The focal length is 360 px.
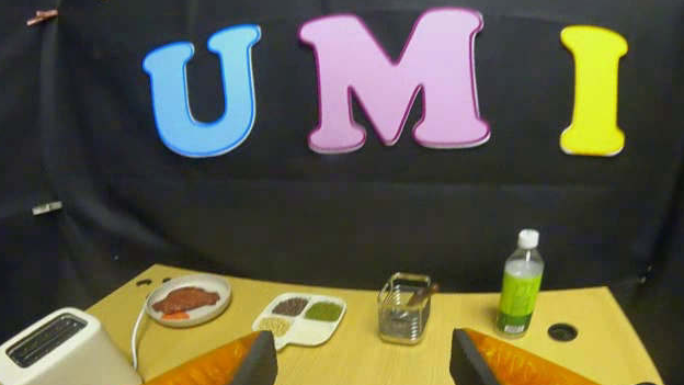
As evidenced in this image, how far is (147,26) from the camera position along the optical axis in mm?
768

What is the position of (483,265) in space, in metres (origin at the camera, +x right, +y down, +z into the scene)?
(0.320, 0.191, 0.754)

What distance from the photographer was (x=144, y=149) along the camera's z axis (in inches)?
34.39

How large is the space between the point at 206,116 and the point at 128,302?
22.18 inches

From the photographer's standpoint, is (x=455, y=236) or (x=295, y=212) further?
(x=295, y=212)

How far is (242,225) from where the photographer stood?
0.86m

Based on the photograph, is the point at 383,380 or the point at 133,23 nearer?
the point at 383,380

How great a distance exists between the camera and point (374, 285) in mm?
827

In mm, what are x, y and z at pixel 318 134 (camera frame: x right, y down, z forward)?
(-50, -139, 743)

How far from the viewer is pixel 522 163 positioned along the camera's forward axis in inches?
26.53

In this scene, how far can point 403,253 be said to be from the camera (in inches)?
30.95

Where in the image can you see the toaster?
(58, 358)

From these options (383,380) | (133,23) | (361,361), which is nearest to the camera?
(383,380)

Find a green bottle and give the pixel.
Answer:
(520,286)

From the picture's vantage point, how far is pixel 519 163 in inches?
26.59

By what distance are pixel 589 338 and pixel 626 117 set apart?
54.0 centimetres

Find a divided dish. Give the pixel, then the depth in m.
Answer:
[299, 318], 0.650 m

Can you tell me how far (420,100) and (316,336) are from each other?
1.798 feet

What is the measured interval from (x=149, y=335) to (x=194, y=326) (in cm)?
10.5

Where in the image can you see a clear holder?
(406, 307)

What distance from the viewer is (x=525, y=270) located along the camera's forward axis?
489 millimetres
